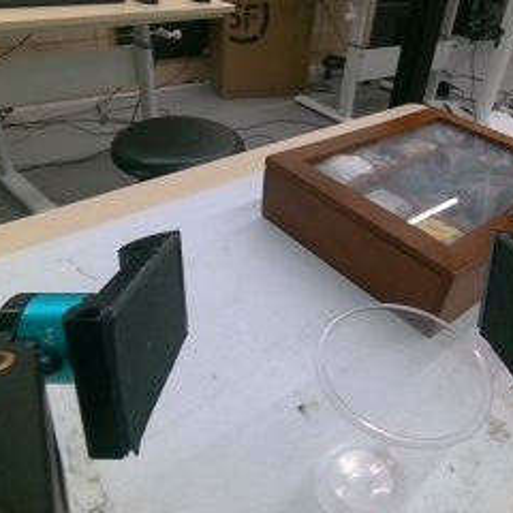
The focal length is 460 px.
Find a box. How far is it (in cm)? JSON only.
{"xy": [259, 45], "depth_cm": 253.3}
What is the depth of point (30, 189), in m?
1.550
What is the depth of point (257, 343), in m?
0.310
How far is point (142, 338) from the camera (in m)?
0.077
